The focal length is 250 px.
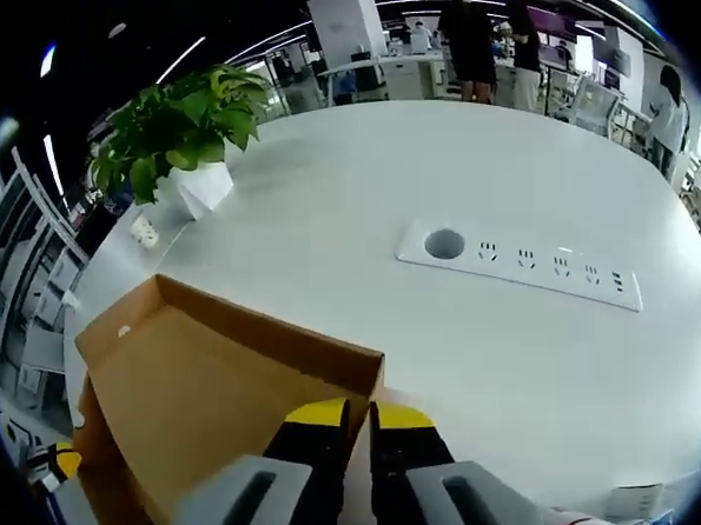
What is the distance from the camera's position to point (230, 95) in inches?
12.13

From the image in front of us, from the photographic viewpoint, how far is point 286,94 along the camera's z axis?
4.283 m

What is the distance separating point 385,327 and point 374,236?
0.112m

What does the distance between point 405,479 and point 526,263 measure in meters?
0.231

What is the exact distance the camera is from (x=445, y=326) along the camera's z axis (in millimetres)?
188

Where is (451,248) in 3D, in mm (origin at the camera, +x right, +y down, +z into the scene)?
(102, -15, 237)

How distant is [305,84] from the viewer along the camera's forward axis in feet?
13.450

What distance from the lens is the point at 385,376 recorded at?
17.5cm

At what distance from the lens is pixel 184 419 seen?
0.133 metres

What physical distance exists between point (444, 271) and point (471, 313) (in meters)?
0.050

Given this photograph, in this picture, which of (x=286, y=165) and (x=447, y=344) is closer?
(x=447, y=344)

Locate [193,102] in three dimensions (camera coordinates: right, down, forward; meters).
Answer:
(-0.229, -0.239, 0.254)

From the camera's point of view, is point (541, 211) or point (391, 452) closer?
point (391, 452)

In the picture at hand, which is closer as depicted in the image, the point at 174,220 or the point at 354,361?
the point at 354,361

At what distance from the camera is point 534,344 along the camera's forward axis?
0.154 meters

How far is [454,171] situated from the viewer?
1.066 feet

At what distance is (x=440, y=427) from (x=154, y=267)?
53.3cm
